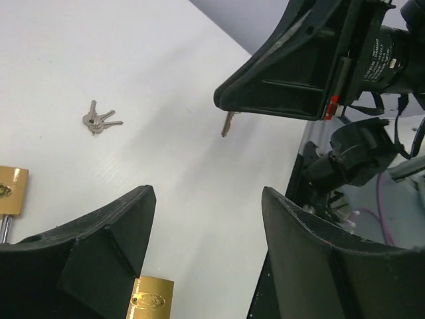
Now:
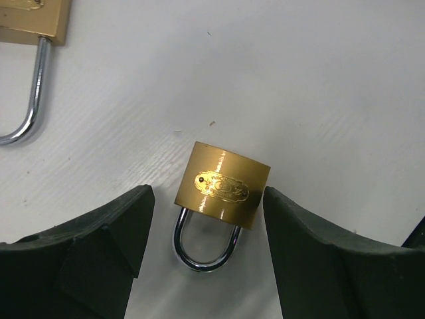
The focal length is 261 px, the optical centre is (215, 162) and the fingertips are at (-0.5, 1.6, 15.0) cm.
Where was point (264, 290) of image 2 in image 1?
out of view
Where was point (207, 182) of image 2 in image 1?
[139, 300]
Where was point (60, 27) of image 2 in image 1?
[21, 208]
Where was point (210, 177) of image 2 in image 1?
[141, 296]
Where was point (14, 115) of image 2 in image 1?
out of view
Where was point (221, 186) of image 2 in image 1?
[148, 300]
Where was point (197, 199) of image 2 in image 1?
[134, 313]
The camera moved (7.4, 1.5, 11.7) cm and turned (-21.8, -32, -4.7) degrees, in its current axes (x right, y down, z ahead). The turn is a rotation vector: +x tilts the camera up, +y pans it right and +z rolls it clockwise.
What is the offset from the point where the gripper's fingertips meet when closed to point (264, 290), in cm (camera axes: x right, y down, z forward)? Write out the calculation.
Same point in image 1: out of view, so can't triangulate
Depth by eye ≈ 15.9 cm
Right of the camera = (x − centre x) × depth ÷ focal length = (264 − 215) × 15.9 ÷ 261 = 3.0 cm
Down from the camera = (y − centre y) × depth ÷ focal length = (290 − 162) × 15.9 ÷ 261 = 7.8 cm
Offset = (right, down, depth) − fingertips = (3.0, 7.8, 15.9) − (-0.5, 1.6, 15.0) = (3.5, 6.2, 0.9) cm
Between the fingers? no
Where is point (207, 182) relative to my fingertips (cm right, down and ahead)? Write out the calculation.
Same point in image 1: (139, 300)
Lens distortion: small
With the camera's turn undone = (139, 300) rotated by (21.8, 32, 4.7) degrees = (284, 187)
Disparity in x = 284 − 207 = 77 px
Pixels from centre = 284 − 215 = 69 px
Depth = (focal length × move right − pixels from centre × move ahead) ÷ disparity = (261 × 7.4 − 69 × 11.7) ÷ 77 = (1931.4 − 807.3) ÷ 77 = 1124.1 ÷ 77 = 14.6 cm
Right of the camera = (x − centre x) × depth ÷ focal length = (207 − 215) × 14.6 ÷ 261 = -0.4 cm
Down from the camera = (y − centre y) × depth ÷ focal length = (182 − 162) × 14.6 ÷ 261 = 1.1 cm
Offset = (right, down, depth) − fingertips = (-0.4, 1.1, 14.6) − (-0.5, 1.6, 15.0) = (0.1, -0.5, -0.4) cm
Between the fingers? yes
